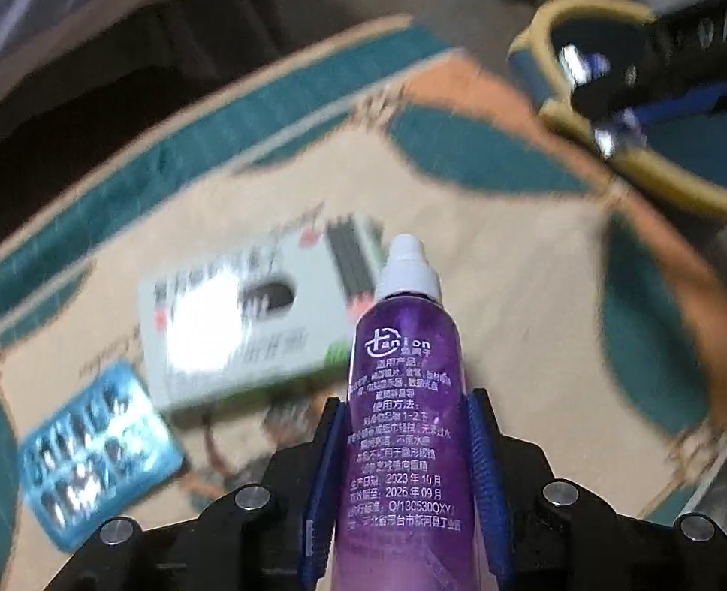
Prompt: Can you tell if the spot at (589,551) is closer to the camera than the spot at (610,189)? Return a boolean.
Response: True

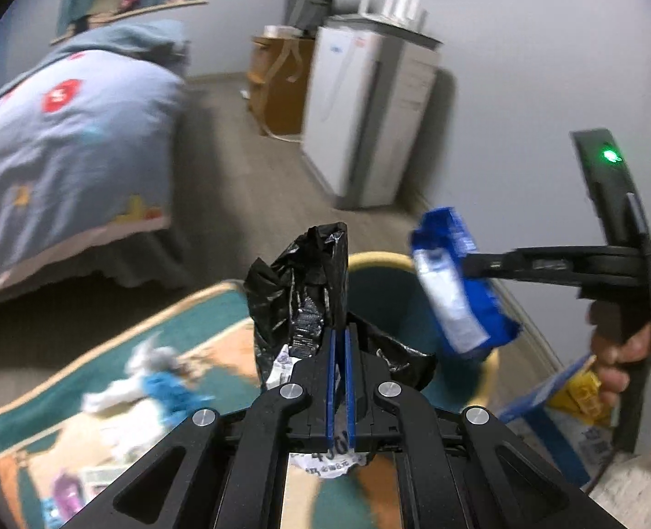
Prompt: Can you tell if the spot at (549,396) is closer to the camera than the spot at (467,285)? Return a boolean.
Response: False

